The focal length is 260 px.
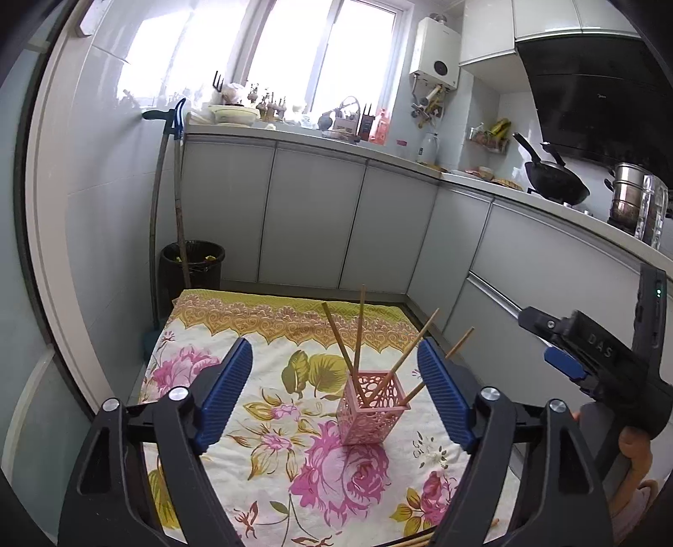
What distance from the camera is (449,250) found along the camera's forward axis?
1.109 meters

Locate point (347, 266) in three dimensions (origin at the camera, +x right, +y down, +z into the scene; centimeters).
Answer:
(5.3, -4.0, 128.0)

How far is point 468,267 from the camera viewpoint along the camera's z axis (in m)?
0.981

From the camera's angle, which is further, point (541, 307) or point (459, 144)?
point (459, 144)

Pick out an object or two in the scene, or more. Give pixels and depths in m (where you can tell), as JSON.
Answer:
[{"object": "pink lattice holder", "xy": [370, 415], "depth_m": 0.302}, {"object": "black bin", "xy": [192, 269]}, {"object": "floral cloth", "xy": [269, 421], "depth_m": 0.343}, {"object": "wok", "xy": [555, 181]}, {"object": "white cabinets", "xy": [311, 219], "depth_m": 1.131}]

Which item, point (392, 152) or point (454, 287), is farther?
point (392, 152)

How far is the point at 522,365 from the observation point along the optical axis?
66.0 cm

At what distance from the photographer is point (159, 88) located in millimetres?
482

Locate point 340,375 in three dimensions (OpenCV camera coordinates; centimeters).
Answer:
(0.7, 19.1, 47.2)

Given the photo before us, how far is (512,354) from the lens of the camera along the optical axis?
0.714 meters

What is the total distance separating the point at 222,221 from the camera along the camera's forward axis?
1.035 m

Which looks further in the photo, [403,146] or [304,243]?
[403,146]

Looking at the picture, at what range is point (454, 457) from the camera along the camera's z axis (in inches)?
12.48

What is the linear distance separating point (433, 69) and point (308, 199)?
1.299 metres

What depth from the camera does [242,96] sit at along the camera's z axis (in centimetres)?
124.0

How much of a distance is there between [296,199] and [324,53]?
1.242m

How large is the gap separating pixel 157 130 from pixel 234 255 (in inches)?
25.89

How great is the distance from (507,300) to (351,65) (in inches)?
69.00
